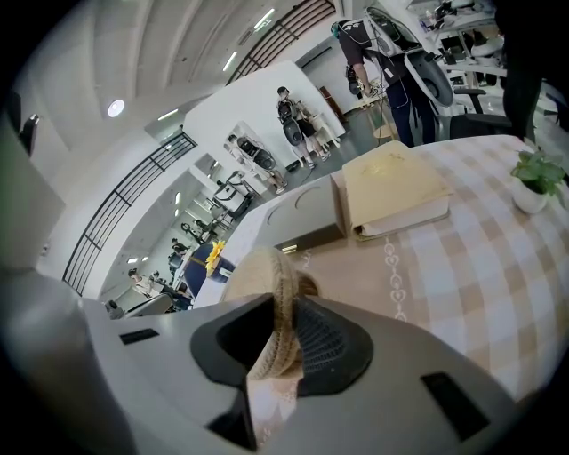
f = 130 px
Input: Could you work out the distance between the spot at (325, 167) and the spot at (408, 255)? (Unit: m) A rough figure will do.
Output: 2.4 metres
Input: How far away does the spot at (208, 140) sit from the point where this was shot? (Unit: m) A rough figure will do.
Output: 3.5 metres
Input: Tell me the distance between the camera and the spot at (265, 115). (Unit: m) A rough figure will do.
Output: 2.6 metres
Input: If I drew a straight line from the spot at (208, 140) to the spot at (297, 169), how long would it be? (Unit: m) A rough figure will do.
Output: 3.1 metres
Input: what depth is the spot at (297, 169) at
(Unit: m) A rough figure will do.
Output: 3.2 metres
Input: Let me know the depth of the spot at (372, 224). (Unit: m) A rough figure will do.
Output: 0.2 metres
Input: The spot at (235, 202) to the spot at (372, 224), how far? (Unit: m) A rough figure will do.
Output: 4.1 metres
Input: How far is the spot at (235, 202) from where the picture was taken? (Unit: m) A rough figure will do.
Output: 3.9 metres
